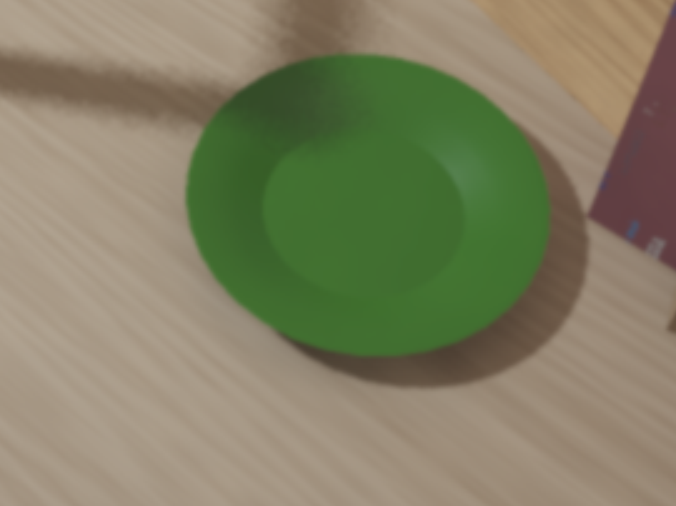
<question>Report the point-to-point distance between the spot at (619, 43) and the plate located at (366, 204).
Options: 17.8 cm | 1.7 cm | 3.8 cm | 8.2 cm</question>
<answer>17.8 cm</answer>
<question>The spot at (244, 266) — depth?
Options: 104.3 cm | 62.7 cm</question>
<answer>62.7 cm</answer>
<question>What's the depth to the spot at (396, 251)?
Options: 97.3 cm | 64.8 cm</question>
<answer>64.8 cm</answer>
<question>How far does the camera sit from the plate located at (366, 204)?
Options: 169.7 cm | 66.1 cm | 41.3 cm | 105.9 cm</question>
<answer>66.1 cm</answer>
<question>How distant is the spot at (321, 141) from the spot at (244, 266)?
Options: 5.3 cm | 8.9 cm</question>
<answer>8.9 cm</answer>
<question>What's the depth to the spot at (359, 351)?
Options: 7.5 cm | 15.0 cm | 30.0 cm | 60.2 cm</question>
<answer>60.2 cm</answer>
